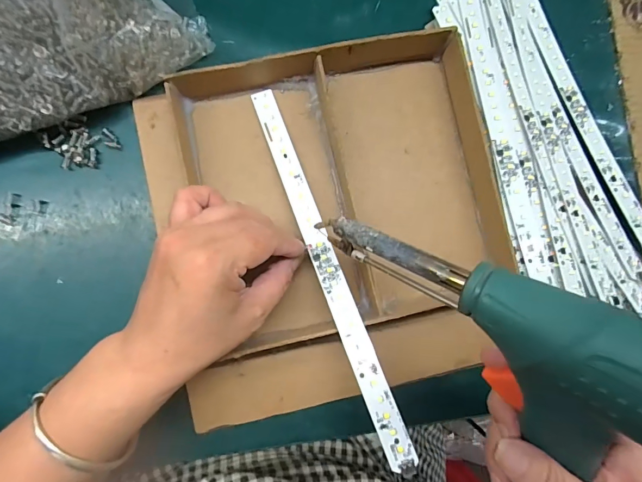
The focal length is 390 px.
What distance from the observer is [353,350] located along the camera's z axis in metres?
0.257

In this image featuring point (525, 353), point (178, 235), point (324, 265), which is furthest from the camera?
point (324, 265)

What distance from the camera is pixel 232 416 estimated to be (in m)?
0.283

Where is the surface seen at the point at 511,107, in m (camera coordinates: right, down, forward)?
(0.150, -0.105, 0.306)

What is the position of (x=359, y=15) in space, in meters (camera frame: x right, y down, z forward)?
(0.033, -0.191, 0.328)

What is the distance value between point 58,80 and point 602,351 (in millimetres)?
346

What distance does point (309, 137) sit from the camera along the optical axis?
311mm

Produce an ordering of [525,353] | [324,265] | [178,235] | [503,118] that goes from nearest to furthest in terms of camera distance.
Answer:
[525,353], [178,235], [324,265], [503,118]

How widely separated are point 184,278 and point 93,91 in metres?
0.175

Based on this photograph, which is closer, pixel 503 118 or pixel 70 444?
pixel 70 444

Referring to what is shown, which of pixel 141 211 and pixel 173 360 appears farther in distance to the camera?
pixel 141 211

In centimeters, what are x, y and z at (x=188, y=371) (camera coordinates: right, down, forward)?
(-7.7, 7.6, 22.5)

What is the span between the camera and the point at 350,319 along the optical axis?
262 millimetres

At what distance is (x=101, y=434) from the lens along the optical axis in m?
0.215

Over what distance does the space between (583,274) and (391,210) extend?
0.474 feet

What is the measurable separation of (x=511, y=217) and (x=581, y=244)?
0.054 meters

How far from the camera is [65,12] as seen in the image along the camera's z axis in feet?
0.917

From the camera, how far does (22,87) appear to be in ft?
0.864

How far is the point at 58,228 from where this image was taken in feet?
0.966

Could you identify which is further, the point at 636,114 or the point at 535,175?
the point at 636,114

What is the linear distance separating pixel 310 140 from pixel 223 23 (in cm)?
12.3

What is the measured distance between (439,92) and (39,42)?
29.5cm

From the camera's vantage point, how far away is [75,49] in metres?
0.276
